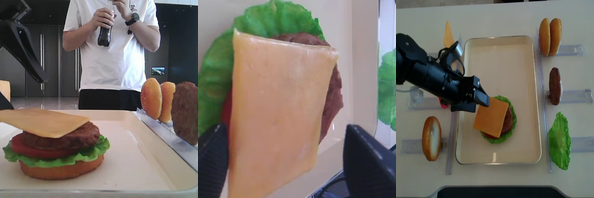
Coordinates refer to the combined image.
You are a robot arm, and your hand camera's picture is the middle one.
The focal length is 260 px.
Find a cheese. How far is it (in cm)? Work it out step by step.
Location: (276, 119)
Opposite edges: (279, 188), (286, 41)
Size in the image = sqrt((286 - 279)**2 + (188 - 41)**2) = 147 px
True size ~ 7.9 cm
Distance = focal length * true size / size in the image = 260 * 7.9 / 147 = 14.0 cm
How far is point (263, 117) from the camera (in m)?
0.126
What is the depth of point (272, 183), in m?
0.138
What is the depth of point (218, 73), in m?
0.150
